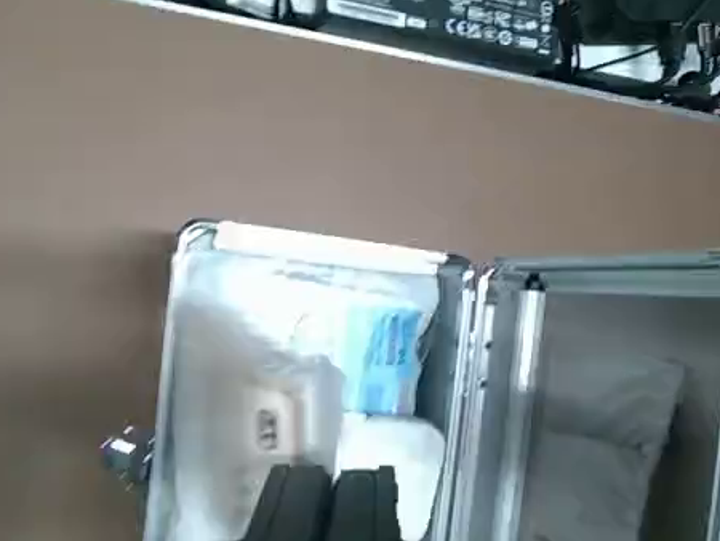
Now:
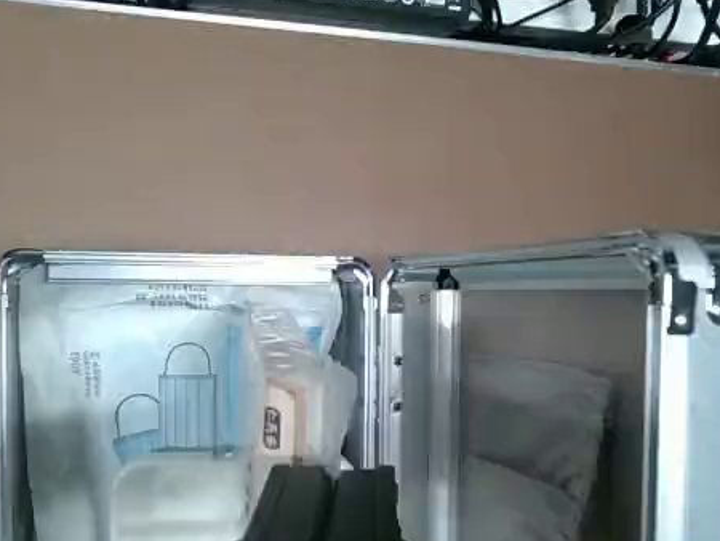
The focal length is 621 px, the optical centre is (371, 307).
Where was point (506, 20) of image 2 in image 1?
[583, 65]
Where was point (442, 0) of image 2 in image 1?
[534, 44]
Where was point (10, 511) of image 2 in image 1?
[164, 439]
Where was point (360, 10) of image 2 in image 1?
[465, 46]
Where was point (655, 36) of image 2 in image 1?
[712, 91]
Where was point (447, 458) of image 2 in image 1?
[520, 433]
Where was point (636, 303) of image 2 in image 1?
[716, 307]
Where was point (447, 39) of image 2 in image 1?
[536, 77]
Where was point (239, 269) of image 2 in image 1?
[365, 256]
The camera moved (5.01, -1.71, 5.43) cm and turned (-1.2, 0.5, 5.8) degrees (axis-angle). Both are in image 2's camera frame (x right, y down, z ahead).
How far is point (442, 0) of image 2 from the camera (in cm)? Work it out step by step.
In image 1: (534, 44)
Lens distortion: small
Corrected for the turn = (534, 44) rotated by (1.2, -0.5, -5.8) degrees = (501, 14)
Shift in x = 501 − 442 = 59 px
Pixels from centre = 501 − 371 = 130 px
Depth = (focal length × move right − pixels from centre × move ahead) ÷ shift = (621 × 5.01 − 130 × 5.43) ÷ 59 = (3111.21 − 705.9) ÷ 59 = 2405.31 ÷ 59 = 40.8 cm
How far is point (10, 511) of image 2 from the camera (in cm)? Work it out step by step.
In image 1: (164, 439)
Lens distortion: small
Corrected for the turn = (164, 439) rotated by (1.2, -0.5, -5.8) degrees = (173, 446)
Shift in x = 173 − 10 = 163 px
Pixels from centre = 173 − 371 = -198 px
Depth = (focal length × move right − pixels from centre × move ahead) ÷ shift = (621 × 5.01 − (-198) × 5.43) ÷ 163 = (3111.21 − (-1075.14)) ÷ 163 = 4186.35 ÷ 163 = 25.7 cm
